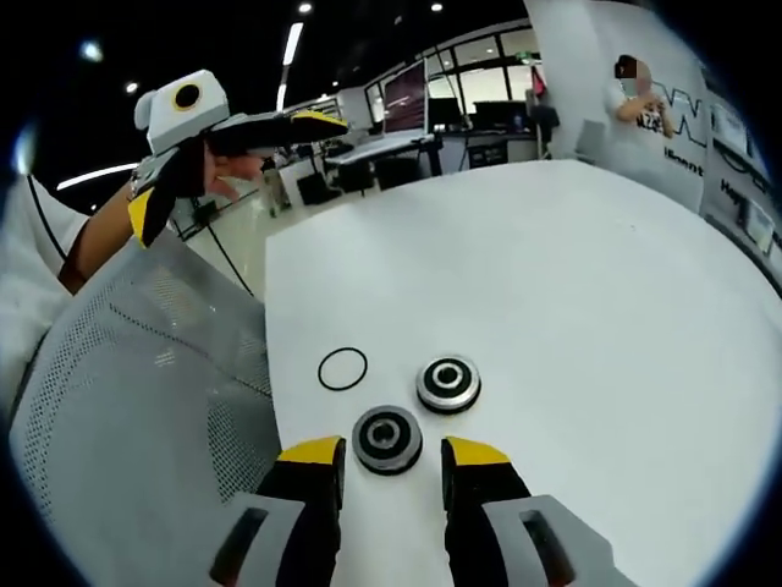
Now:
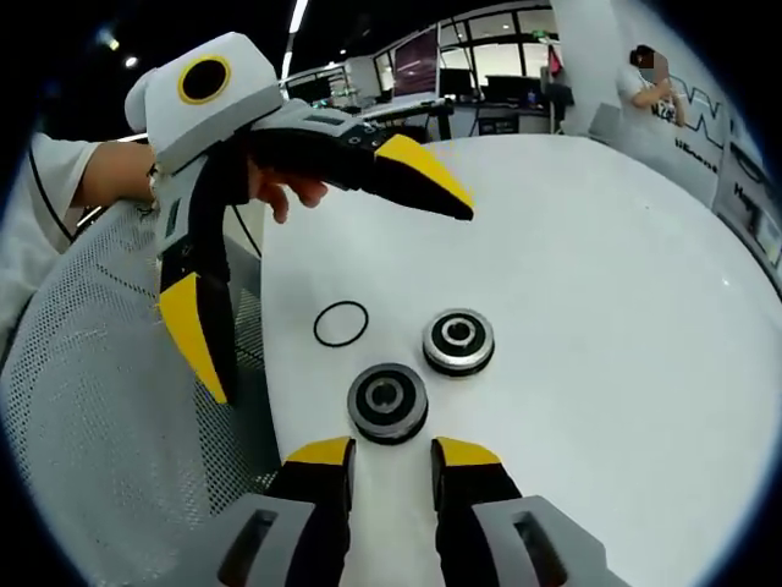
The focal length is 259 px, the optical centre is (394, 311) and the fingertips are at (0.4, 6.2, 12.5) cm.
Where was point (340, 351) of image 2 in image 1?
[342, 394]
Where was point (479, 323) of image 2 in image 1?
[466, 367]
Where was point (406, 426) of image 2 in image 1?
[404, 458]
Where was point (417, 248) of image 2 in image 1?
[409, 292]
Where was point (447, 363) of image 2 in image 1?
[439, 404]
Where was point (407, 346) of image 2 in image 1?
[403, 390]
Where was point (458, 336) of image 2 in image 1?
[447, 380]
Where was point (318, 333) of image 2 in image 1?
[322, 377]
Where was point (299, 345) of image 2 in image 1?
[305, 387]
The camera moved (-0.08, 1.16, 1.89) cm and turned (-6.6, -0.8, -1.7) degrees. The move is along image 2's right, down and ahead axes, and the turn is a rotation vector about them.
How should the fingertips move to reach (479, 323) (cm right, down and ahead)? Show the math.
Same point in image 1: (466, 367)
Lens distortion: too large to triangulate
Depth ≈ 14.6 cm
Right of the camera ≈ 5.0 cm
Down from the camera ≈ 0.7 cm
From the fingertips = (right, down, depth) − fingertips = (5.0, 0.7, 14.6) − (0.4, 6.2, 12.5) = (4.6, -5.5, 2.1) cm
Between the fingers? no
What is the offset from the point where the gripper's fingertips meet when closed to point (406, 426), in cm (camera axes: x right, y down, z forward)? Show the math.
Same point in image 1: (404, 458)
Lens distortion: too large to triangulate
Depth ≈ 11.7 cm
Right of the camera ≈ 0.6 cm
Down from the camera ≈ 5.5 cm
From the fingertips = (right, down, depth) − fingertips = (0.6, 5.5, 11.7) − (0.4, 6.2, 12.5) = (0.2, -0.7, -0.8) cm
Between the fingers? yes
